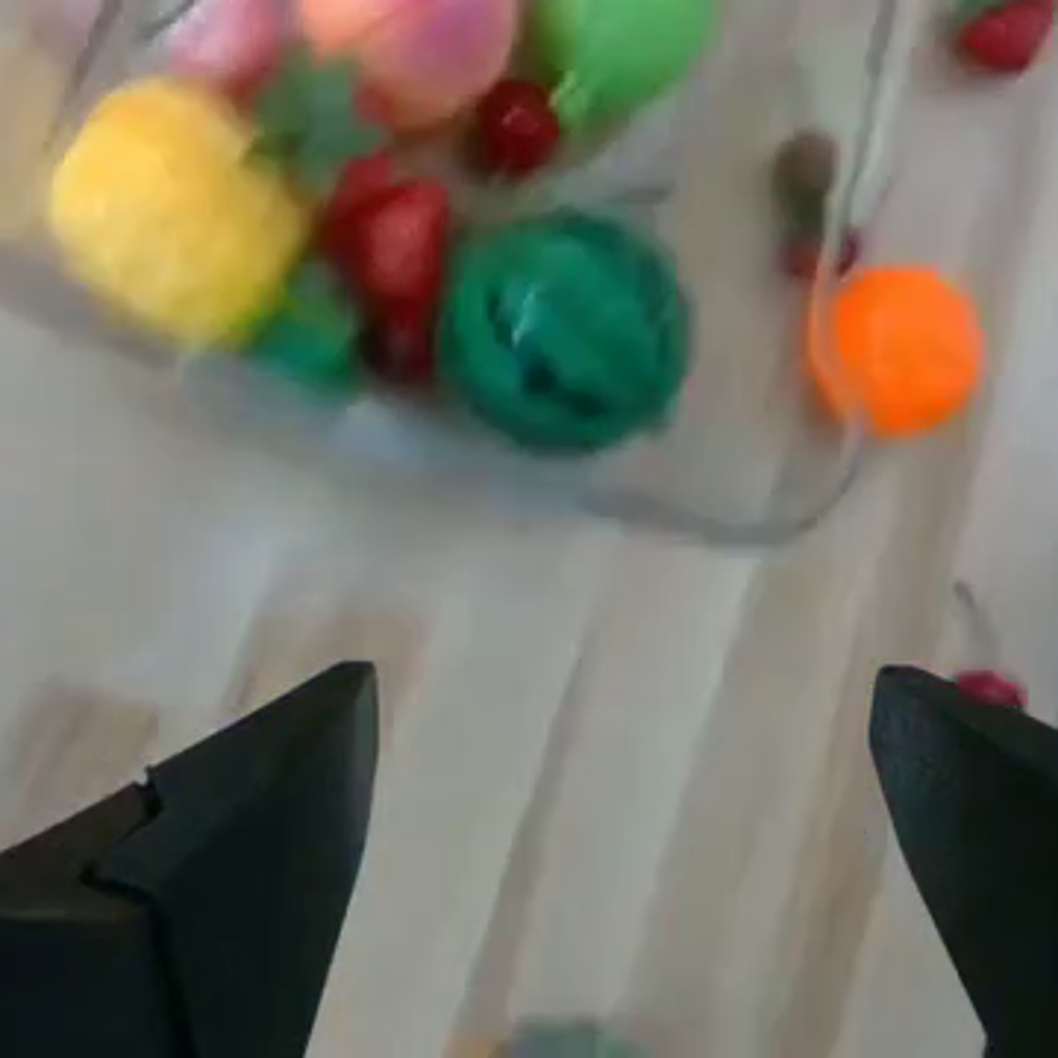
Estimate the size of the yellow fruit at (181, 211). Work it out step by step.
Actual span ≈ 4.8 cm
Endpoints: (121, 306), (241, 118)
Apparent span = √((241 - 121)² + (306 - 118)²) = 223 px
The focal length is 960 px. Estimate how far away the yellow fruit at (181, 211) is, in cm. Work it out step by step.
Depth = focal length · actual span / apparent span = 960 · 4.8 / 223 = 20.7 cm
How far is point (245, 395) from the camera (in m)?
0.242
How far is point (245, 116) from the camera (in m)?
0.217
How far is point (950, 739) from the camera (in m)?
0.090
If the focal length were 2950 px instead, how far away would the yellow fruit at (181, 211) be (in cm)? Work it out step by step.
Depth = focal length · actual span / apparent span = 2950 · 4.8 / 223 = 63.5 cm
